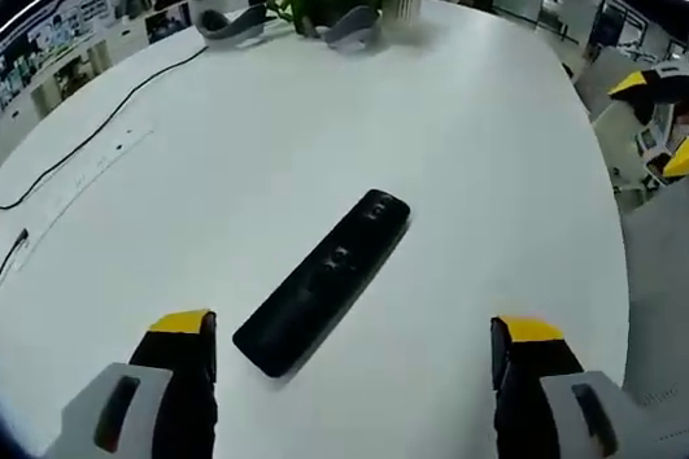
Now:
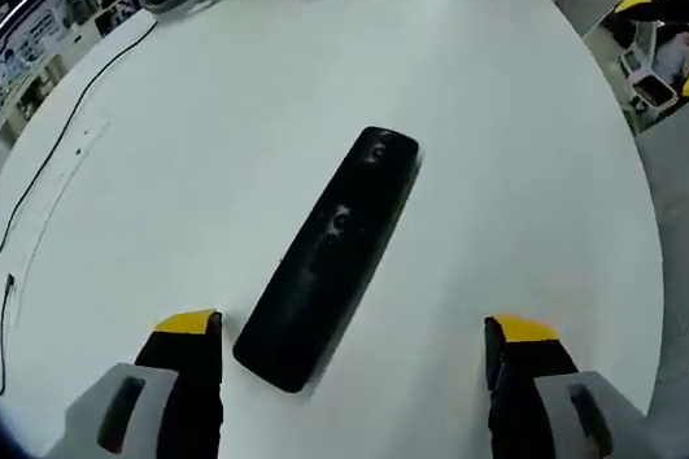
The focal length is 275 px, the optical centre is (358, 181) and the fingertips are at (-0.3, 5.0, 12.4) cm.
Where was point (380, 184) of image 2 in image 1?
[375, 234]
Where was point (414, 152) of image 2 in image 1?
[406, 214]
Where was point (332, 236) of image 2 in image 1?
[329, 267]
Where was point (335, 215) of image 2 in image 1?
[333, 252]
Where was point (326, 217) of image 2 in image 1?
[326, 253]
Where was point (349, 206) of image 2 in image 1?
[346, 248]
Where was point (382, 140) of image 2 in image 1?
[381, 202]
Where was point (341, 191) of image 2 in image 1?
[342, 235]
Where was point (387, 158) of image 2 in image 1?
[383, 216]
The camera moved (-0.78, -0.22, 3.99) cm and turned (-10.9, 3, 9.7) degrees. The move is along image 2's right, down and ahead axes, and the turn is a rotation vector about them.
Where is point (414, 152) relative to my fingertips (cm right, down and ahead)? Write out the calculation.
Same point in image 1: (406, 214)
Lens distortion: small
With the camera's turn undone = (406, 214) rotated by (10.9, -3, -9.7) degrees = (392, 154)
Shift in x = 392 - 414 = -22 px
Pixels from centre = 392 - 358 = 34 px
Depth = (focal length · move right - pixels from centre · move ahead) / shift = (275 · (-0.78) - 34 · 3.99) / (-22) = (-214.5 - 135.66) / (-22) = -350.16 / (-22) = 15.9 cm
Right of the camera = (x - centre x) · depth / focal length = (414 - 358) · 15.9 / 275 = 3.2 cm
Down from the camera = (y - centre y) · depth / focal length = (152 - 181) · 15.9 / 275 = -1.7 cm
From the fingertips = (right, down, depth) - fingertips = (3.2, -1.7, 15.9) - (-0.3, 5.0, 12.4) = (3.5, -6.7, 3.5) cm
Between the fingers? no
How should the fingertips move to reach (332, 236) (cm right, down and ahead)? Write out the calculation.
Same point in image 1: (329, 267)
Lens distortion: too large to triangulate
Depth ≈ 13.0 cm
Right of the camera = (x - centre x) · depth / focal length = (332 - 358) · 13.0 / 275 = -1.2 cm
Down from the camera = (y - centre y) · depth / focal length = (236 - 181) · 13.0 / 275 = 2.6 cm
From the fingertips = (right, down, depth) - fingertips = (-1.2, 2.6, 13.0) - (-0.3, 5.0, 12.4) = (-0.9, -2.4, 0.6) cm
Between the fingers? no
